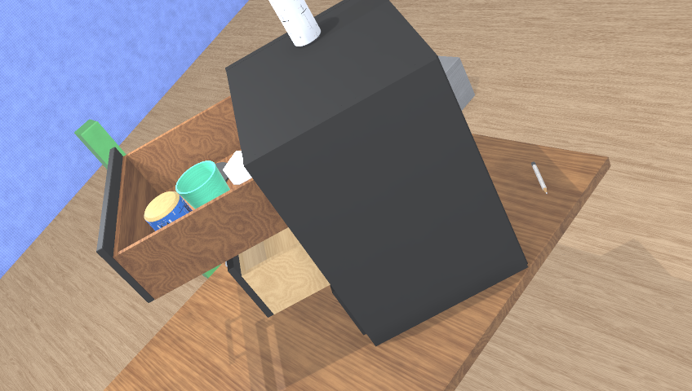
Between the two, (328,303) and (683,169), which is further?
(683,169)

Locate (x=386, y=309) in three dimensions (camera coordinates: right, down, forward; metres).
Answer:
(0.073, 0.207, 1.204)

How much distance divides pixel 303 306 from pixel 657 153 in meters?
1.475

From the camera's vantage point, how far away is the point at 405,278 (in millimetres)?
1171

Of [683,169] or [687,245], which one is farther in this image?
[683,169]

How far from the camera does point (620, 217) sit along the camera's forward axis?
214.2 centimetres

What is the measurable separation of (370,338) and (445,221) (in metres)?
0.277

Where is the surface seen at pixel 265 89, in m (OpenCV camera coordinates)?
(-0.135, -0.180, 1.127)

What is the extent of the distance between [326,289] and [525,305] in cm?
88.8

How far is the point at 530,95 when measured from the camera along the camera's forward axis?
2.798 meters

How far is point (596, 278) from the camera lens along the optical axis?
2019mm

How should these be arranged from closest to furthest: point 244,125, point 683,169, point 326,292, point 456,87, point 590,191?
point 244,125 → point 590,191 → point 326,292 → point 683,169 → point 456,87

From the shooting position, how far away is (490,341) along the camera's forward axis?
2.029 meters

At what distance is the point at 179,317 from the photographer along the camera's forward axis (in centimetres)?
157.8

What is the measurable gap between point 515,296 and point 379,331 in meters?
0.255

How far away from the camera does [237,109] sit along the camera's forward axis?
3.674 feet

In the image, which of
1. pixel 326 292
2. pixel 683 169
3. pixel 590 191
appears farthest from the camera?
pixel 683 169

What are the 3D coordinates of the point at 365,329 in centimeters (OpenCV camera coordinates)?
(3.5, 24.5, 122.0)

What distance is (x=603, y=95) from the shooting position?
2595 millimetres

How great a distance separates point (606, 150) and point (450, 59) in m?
0.803

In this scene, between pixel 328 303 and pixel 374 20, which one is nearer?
pixel 374 20

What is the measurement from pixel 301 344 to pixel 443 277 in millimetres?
339

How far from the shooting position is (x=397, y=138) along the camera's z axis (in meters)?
1.007
